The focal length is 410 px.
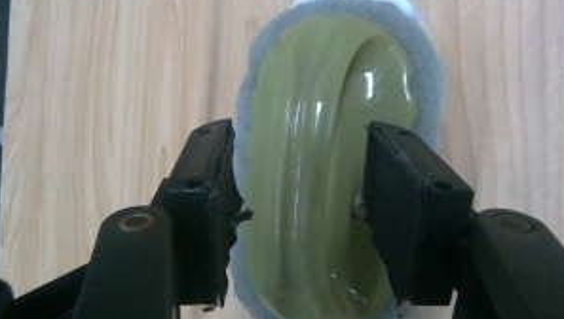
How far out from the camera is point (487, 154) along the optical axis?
173 millimetres

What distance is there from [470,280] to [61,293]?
0.225 ft

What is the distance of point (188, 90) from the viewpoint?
0.819ft

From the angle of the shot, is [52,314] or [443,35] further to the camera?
[443,35]

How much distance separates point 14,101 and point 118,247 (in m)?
0.35

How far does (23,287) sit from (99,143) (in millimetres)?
154

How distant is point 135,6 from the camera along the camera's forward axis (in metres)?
0.27

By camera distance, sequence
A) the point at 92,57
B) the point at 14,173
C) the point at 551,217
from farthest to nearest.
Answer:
the point at 14,173 → the point at 92,57 → the point at 551,217

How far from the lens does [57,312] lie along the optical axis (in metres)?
0.06

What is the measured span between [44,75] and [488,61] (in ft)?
1.04

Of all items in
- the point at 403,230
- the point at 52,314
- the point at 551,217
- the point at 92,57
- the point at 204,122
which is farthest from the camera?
the point at 92,57

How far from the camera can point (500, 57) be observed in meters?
0.17

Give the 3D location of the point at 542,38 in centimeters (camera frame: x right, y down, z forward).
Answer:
(10.1, -4.7, 16.3)

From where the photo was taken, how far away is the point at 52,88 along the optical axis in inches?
12.51

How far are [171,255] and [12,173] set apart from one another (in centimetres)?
35.6

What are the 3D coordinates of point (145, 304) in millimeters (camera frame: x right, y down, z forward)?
(-18, 19, 54)

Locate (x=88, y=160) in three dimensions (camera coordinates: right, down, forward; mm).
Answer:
(-143, 1, 296)

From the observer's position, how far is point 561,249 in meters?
0.07

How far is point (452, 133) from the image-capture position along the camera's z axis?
0.18 metres

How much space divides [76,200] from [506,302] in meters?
0.30

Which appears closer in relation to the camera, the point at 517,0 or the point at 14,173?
the point at 517,0

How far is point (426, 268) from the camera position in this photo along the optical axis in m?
0.08

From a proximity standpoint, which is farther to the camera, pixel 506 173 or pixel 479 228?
pixel 506 173
